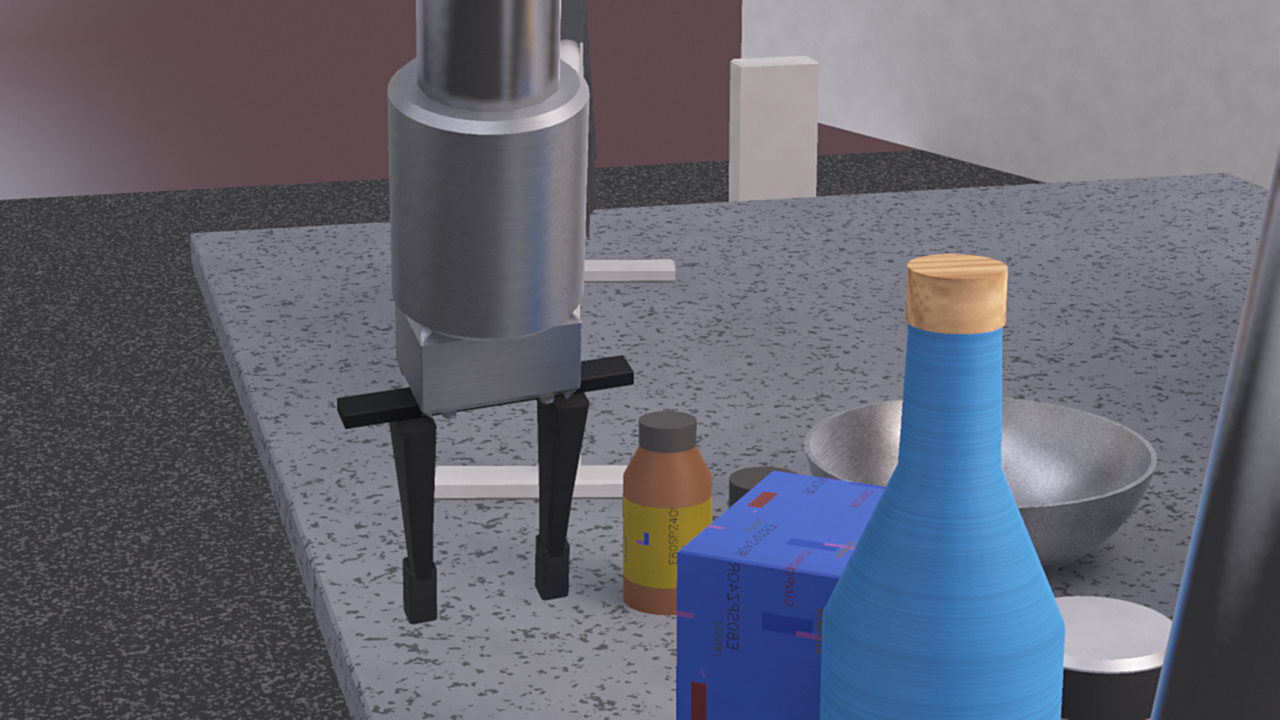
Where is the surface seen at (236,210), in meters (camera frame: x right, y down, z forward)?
(-0.888, -0.329, 5.234)

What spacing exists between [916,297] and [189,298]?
12.876 ft

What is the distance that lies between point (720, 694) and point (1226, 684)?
35.4 cm

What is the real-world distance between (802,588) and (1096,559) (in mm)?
540

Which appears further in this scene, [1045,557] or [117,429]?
[117,429]

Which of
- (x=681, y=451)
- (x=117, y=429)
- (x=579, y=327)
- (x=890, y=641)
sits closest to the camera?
(x=890, y=641)

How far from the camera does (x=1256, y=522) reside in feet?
1.57

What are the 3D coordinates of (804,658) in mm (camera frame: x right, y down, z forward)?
(56, 102, 814)

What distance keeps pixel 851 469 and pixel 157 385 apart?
279.0 centimetres

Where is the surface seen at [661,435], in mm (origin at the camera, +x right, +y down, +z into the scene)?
(11, 39, 1214)

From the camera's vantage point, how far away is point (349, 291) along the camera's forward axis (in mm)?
1857

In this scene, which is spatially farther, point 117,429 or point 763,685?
point 117,429

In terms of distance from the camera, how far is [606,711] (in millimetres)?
1121

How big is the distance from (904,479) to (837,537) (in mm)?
112

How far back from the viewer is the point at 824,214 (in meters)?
2.11

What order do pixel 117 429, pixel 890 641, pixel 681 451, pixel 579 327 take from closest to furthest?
pixel 890 641, pixel 579 327, pixel 681 451, pixel 117 429

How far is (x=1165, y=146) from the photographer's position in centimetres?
517.8

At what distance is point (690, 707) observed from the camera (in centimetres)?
83.8

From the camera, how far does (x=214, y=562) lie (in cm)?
321.0

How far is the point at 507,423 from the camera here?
1539 mm

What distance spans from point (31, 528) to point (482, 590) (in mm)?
2210

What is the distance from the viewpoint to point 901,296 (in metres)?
1.84

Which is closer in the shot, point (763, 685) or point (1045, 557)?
point (763, 685)
